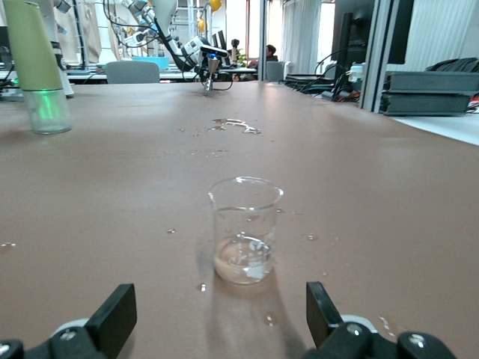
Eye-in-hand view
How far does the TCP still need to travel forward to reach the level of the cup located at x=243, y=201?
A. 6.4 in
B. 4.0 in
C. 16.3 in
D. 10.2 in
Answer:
A
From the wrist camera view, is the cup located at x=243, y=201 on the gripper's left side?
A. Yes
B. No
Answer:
B
